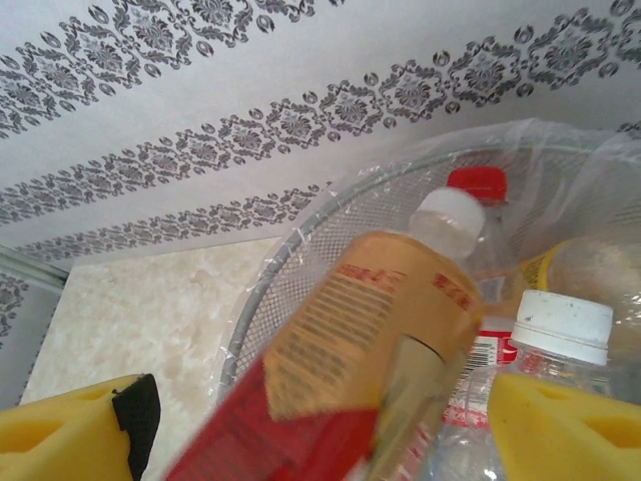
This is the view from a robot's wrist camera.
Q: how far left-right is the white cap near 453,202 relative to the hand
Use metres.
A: right: 0.056 metres
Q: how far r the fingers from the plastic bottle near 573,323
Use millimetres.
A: approximately 108 millimetres
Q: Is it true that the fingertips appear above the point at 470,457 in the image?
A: yes
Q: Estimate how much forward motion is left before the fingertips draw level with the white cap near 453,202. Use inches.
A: approximately 3.5 inches
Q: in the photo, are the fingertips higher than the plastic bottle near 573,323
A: no
